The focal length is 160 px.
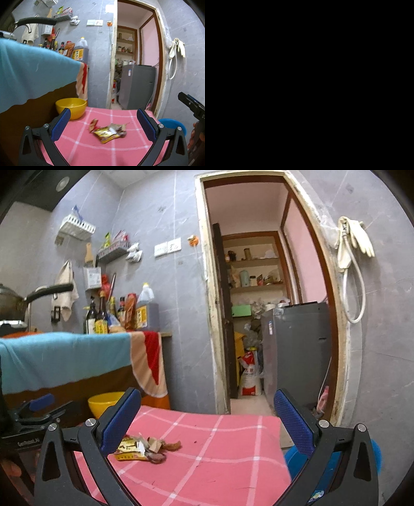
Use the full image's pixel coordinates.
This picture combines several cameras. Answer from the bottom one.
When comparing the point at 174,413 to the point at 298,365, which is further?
the point at 298,365

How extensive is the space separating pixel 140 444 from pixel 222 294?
152.2cm

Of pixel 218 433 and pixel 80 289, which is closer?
pixel 218 433

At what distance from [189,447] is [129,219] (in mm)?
1417

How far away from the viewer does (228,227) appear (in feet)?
5.996

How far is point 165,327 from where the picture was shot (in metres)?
0.826

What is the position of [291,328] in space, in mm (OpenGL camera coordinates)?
(608, 102, -1004)

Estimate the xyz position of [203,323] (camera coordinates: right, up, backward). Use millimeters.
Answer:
(-9, 93, -778)

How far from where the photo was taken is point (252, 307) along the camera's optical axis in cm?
185.1

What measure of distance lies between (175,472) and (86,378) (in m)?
0.331

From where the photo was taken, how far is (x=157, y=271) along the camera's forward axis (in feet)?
2.683

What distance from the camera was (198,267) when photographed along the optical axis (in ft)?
2.505

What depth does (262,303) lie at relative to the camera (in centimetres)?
191.1

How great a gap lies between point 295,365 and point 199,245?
1.009 meters

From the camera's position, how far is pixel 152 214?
802 mm

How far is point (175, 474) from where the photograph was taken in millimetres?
191

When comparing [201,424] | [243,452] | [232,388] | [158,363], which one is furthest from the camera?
[232,388]
